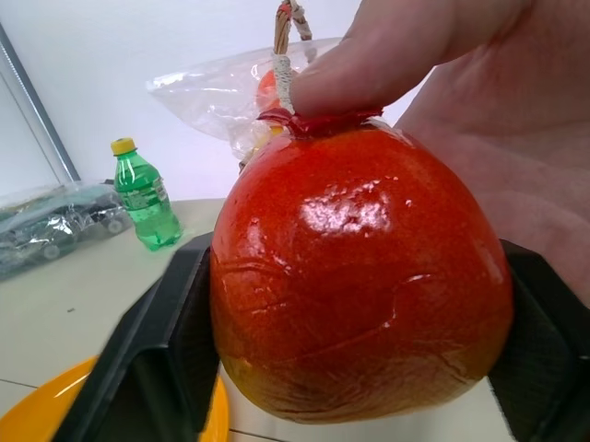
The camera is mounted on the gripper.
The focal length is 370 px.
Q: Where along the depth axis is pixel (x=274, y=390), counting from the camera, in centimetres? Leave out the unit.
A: 6.4
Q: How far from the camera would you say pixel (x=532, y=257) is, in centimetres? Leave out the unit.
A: 7.1
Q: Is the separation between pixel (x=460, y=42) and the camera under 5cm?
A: No
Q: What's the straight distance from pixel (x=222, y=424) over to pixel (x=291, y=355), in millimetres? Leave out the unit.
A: 223
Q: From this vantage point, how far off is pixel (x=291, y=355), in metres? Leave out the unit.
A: 0.061
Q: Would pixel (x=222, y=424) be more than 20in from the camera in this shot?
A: No
